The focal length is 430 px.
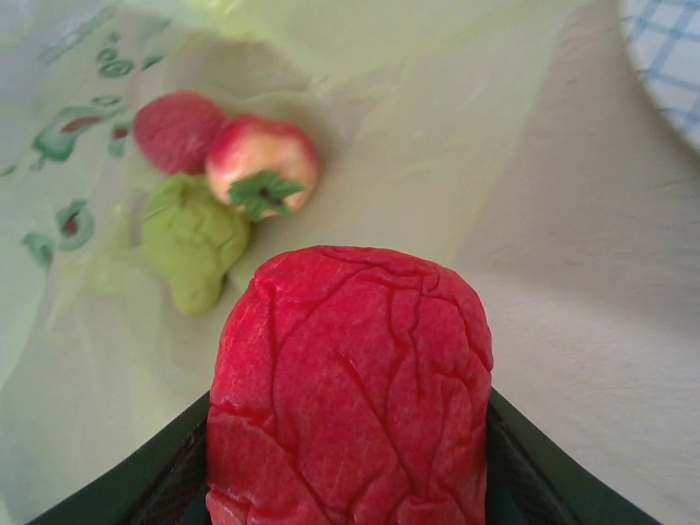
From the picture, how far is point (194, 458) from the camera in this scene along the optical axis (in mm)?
72

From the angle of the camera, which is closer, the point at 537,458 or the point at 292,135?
the point at 537,458

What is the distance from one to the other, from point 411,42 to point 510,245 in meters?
0.13

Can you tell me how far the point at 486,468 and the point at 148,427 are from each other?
0.30m

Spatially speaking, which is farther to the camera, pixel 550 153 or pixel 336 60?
pixel 336 60

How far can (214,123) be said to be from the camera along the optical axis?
286 millimetres

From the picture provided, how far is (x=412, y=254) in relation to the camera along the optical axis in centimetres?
21.6

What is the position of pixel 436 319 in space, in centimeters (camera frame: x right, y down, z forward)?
(1.7, 1.1, 8.0)

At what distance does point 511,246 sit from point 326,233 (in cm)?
10.4

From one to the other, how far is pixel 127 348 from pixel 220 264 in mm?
152

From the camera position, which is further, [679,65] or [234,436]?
[679,65]

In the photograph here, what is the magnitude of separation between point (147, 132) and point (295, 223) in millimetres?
116

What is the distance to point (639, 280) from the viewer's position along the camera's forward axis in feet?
0.53

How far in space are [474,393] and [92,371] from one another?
0.39 metres

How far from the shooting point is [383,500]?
69 millimetres

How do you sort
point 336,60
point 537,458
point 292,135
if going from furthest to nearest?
point 336,60 → point 292,135 → point 537,458

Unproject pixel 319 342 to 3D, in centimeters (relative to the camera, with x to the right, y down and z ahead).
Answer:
(-0.5, 1.5, 7.6)

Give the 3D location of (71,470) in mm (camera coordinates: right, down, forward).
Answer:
(-234, 179, 362)

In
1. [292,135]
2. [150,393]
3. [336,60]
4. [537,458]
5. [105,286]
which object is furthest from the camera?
[105,286]

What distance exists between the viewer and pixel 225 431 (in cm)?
7.4

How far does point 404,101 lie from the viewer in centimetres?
23.6

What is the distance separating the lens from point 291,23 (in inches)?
11.80

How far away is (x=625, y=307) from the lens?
161 mm
